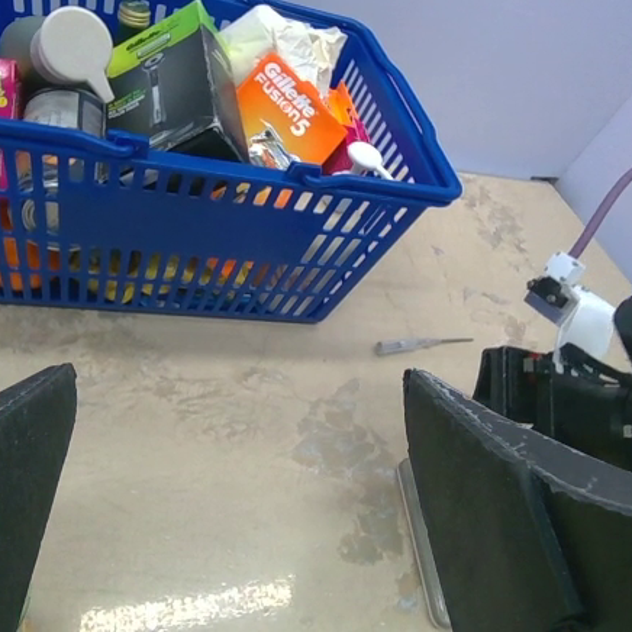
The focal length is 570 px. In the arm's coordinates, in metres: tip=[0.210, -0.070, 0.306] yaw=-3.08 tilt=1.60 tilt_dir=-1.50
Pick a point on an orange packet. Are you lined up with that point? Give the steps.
Orange packet: at (274, 96)
Spot straight below the gripper: below the picture
Error right in the picture ≈ 0.048 m
Error up in the picture ≈ 0.375 m
Picture right, in the arm's axes = (cos(yaw), sin(yaw)) = (cos(-3.08), sin(-3.08)) = (-0.998, -0.062)
Picture up, in the arm's axes = (-sin(yaw), cos(yaw)) = (0.062, -0.998)
Move = error right · picture right + error up · picture up = 0.048 · (-0.998, -0.062) + 0.375 · (0.062, -0.998) = (-0.025, -0.377) m
Target = tip + move = (0.210, -0.070) + (-0.025, -0.377) = (0.185, -0.447) m
Distance to move = √((-0.025)² + (-0.377)²) = 0.378 m
Lined up (within 0.02 m)? 0.378 ≥ 0.02, so no
